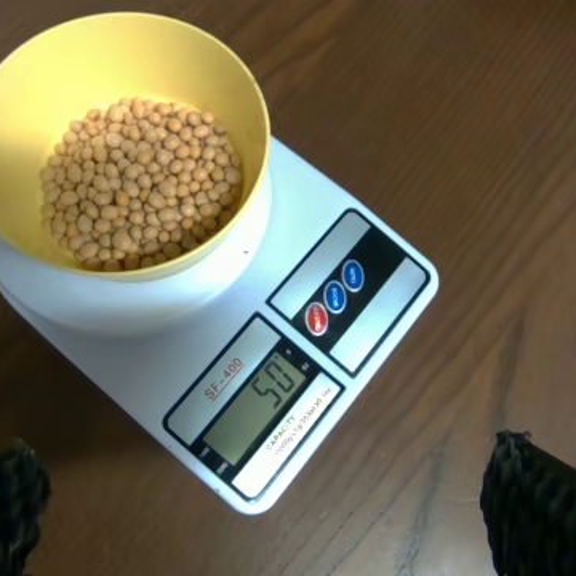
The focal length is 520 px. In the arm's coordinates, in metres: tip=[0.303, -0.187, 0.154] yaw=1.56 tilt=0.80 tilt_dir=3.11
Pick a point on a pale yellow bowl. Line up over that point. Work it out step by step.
Pale yellow bowl: at (124, 159)
Where the gripper would land: (259, 474)
Gap right in the image: about -0.063 m
Gap up in the image: about 0.134 m
Image right, in the arm's axes = (cos(yaw), sin(yaw)) = (cos(1.56), sin(1.56)) = (0.011, 1.000)
Image up, in the arm's axes = (-sin(yaw), cos(yaw)) = (-1.000, 0.011)
Move = gap right * image right + gap up * image up = -0.063 * (0.011, 1.000) + 0.134 * (-1.000, 0.011) = (-0.135, -0.062) m
Target = tip + move = (0.303, -0.187) + (-0.135, -0.062) = (0.168, -0.249) m
Length of the move = sqrt((-0.135)^2 + (-0.062)^2) = 0.149 m
Lined up already (within 0.02 m)? 0.149 >= 0.02, so no
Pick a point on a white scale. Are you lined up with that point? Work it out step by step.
White scale: at (370, 288)
Where the gripper would land: (259, 474)
Gap right in the image: about 0.054 m
Gap up in the image: about 0.087 m
Image right, in the arm's axes = (cos(yaw), sin(yaw)) = (cos(1.56), sin(1.56)) = (0.011, 1.000)
Image up, in the arm's axes = (-sin(yaw), cos(yaw)) = (-1.000, 0.011)
Move = gap right * image right + gap up * image up = 0.054 * (0.011, 1.000) + 0.087 * (-1.000, 0.011) = (-0.086, 0.055) m
Target = tip + move = (0.303, -0.187) + (-0.086, 0.055) = (0.217, -0.132) m
Length of the move = sqrt((-0.086)^2 + 0.055^2) = 0.102 m
Lined up (within 0.02 m)? 0.102 >= 0.02, so no
